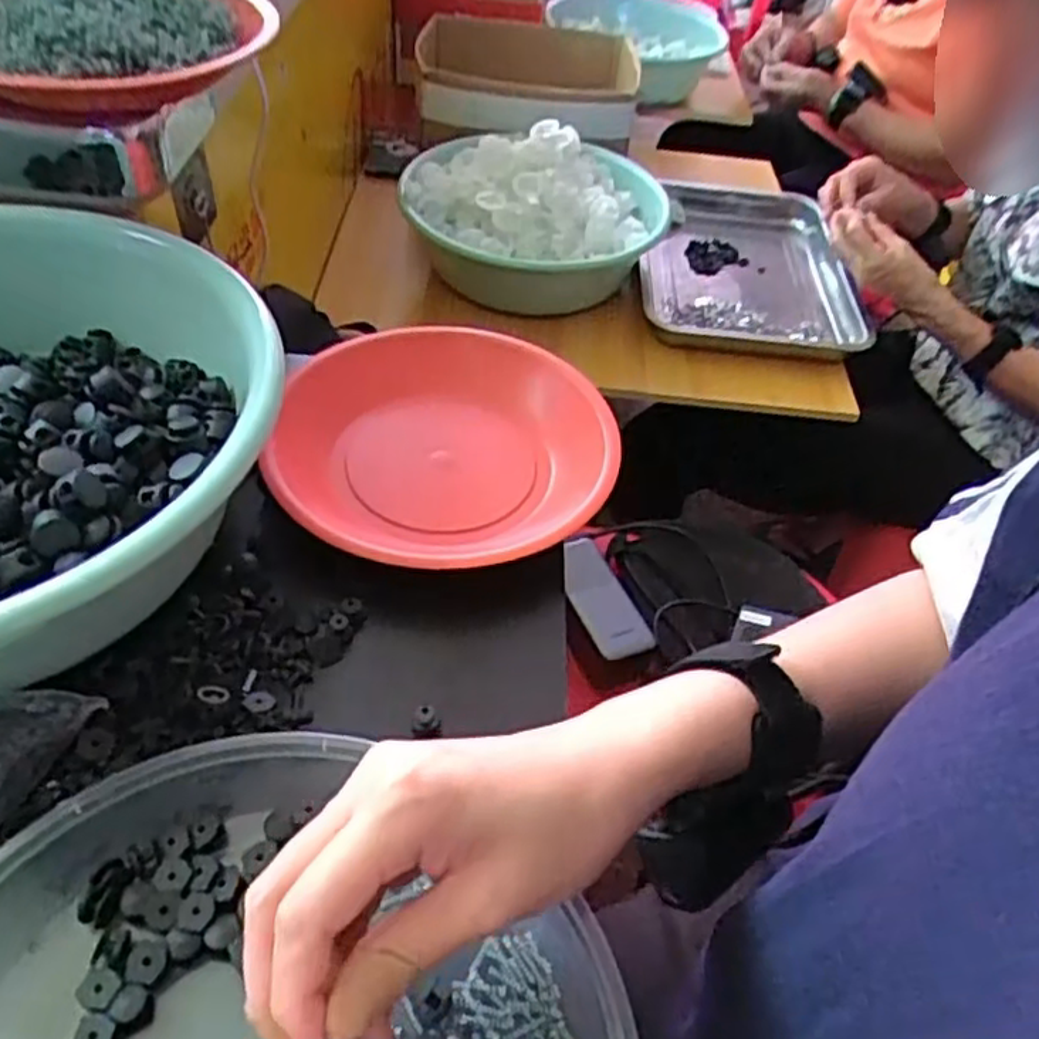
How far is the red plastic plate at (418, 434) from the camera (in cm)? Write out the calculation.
Opposite edges: (262, 450), (621, 448)
Real size ~ 20.3 cm
Size in pixels = sqrt((621 - 262)**2 + (450 - 448)**2) = 359 px
Focal length ~ 860 px
Depth = focal length * real size / size in pixels = 860 * 20.3 / 359 = 48.6 cm
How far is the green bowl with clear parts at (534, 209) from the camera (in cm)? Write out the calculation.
Opposite edges: (399, 207), (670, 207)
Real size ~ 31.6 cm
Size in pixels = 670 - 399 = 271 px
Depth = focal length * real size / size in pixels = 860 * 31.6 / 271 = 100.3 cm
